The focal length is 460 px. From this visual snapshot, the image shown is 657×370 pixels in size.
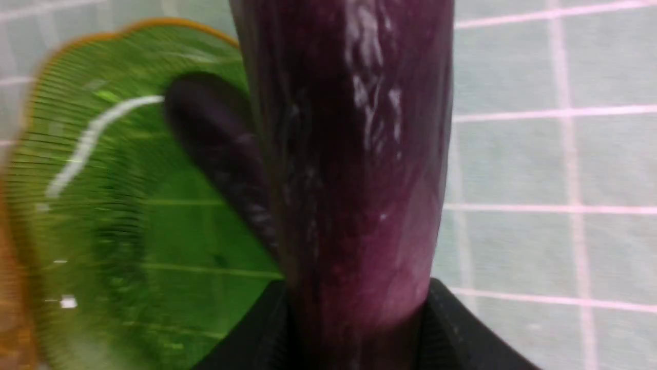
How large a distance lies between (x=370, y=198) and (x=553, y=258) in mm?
143

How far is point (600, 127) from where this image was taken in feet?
0.597

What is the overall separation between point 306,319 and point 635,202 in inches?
5.96

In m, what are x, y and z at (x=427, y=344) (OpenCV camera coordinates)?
(0.019, 0.032, 0.099)

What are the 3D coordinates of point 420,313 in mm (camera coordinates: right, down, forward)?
(17, 26, 100)

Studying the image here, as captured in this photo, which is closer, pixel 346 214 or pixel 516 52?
pixel 346 214

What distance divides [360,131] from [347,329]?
0.041 metres

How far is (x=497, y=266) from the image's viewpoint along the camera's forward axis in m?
0.201

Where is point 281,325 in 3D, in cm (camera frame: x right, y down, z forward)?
(-1.2, 2.6, 9.4)

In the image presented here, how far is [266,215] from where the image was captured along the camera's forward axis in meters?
0.178

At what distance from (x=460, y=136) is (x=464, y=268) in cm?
5.8

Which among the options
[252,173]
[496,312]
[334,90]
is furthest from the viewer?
[496,312]

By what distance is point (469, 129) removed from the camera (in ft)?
0.644

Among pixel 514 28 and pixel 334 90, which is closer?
pixel 334 90

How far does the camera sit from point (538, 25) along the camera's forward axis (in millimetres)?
183

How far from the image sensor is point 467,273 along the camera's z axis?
8.07 inches

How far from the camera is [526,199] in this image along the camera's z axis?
19.3 centimetres

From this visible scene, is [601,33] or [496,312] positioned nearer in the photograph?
[601,33]

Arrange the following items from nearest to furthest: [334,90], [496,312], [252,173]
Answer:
[334,90] → [252,173] → [496,312]

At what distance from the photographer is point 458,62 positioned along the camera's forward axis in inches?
7.61

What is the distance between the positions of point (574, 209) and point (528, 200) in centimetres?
1.8

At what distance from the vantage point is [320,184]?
80 mm
